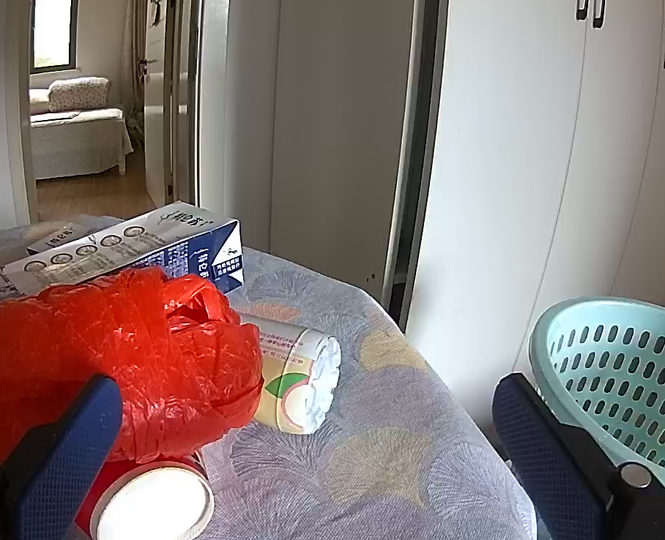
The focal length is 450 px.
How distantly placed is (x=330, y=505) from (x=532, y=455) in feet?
0.39

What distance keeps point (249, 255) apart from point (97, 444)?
29.3 centimetres

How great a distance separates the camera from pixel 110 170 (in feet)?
11.13

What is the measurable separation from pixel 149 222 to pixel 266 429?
0.12 metres

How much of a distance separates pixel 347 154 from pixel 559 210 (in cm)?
41.6

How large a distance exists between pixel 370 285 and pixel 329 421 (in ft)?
1.67

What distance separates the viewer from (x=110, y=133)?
3207 millimetres

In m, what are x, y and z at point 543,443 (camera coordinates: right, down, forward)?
(0.043, 0.035, 0.079)

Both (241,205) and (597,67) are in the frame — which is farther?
(241,205)

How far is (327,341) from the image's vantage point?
0.20 m

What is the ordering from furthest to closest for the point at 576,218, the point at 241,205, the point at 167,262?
the point at 241,205, the point at 576,218, the point at 167,262

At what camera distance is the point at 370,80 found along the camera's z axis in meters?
0.65

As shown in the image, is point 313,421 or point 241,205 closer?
point 313,421

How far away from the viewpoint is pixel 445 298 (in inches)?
27.55

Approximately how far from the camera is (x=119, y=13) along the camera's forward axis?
382.3 centimetres

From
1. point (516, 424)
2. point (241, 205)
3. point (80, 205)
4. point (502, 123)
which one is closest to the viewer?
point (516, 424)

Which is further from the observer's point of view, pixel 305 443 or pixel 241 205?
pixel 241 205

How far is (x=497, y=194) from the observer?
663 millimetres

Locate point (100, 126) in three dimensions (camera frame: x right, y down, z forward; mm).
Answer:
(-1847, -1144, 3136)

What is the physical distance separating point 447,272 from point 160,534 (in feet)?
1.96

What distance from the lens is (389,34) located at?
57.4 cm

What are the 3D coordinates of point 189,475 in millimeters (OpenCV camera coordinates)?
(-49, 71, 138)

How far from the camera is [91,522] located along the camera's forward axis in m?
0.12
